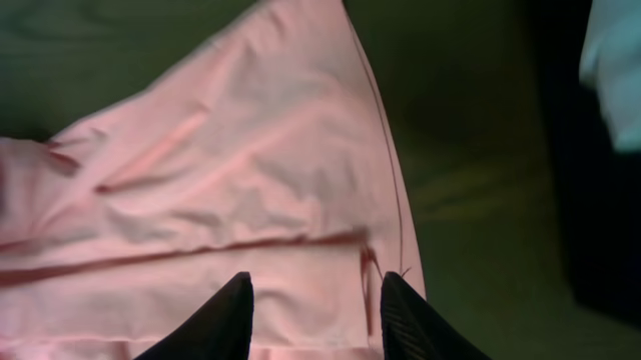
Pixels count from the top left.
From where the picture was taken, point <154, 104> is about 31 cm away.
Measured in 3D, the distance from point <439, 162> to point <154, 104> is 26 cm.
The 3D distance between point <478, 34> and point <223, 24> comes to 22 cm.
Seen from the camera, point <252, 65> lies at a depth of 29 cm.
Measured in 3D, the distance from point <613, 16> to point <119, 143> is 35 cm.
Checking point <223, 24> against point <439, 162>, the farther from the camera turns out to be point <223, 24>.
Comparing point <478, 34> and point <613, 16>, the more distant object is point <478, 34>.
